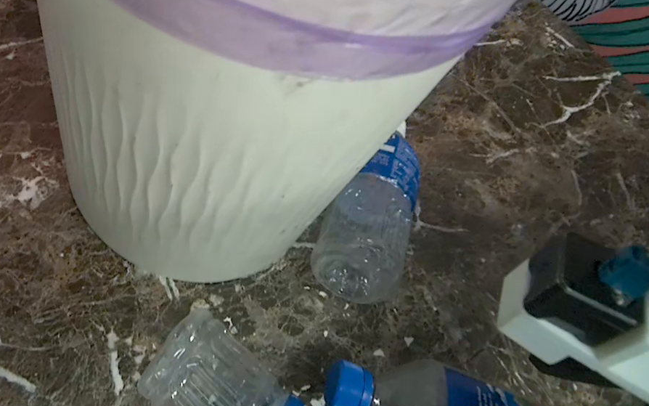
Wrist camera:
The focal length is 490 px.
Prompt: Please tell me whether point (451, 277) or the bin at pixel (173, 157) is farther from the camera.
Response: Point (451, 277) is deeper.

